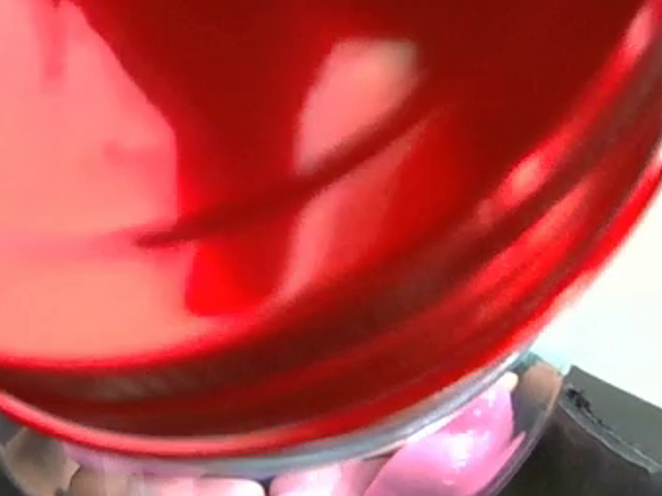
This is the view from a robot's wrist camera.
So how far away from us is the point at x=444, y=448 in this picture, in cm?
Around 8.1 cm.
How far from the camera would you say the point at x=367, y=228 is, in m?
About 0.047 m.
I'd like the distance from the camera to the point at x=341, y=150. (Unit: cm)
Estimated at 4.9 cm.
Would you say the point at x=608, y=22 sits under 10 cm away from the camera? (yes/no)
yes
